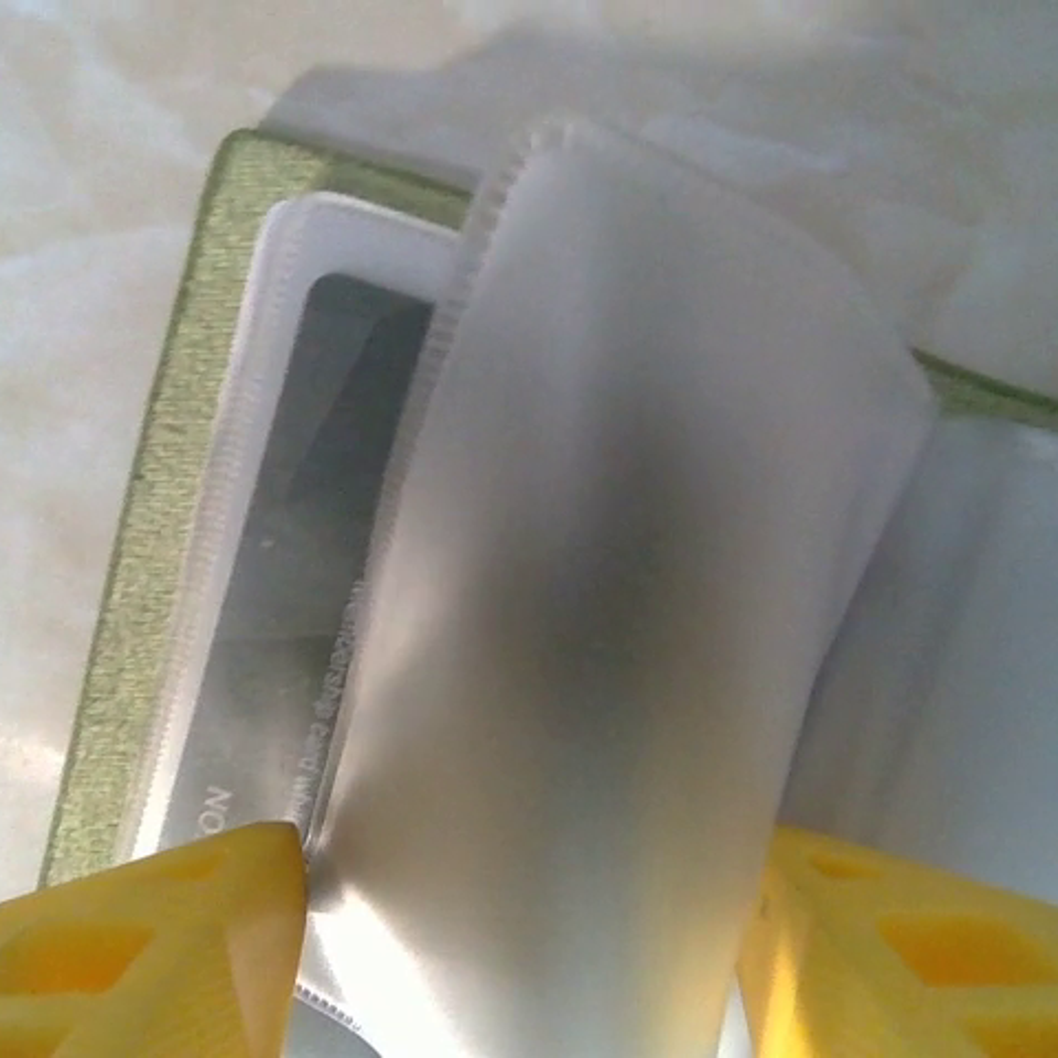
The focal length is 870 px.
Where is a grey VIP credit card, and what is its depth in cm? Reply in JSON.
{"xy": [281, 651], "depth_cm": 8.9}
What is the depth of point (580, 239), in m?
0.082
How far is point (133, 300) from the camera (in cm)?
9.0
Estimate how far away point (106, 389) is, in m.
0.092
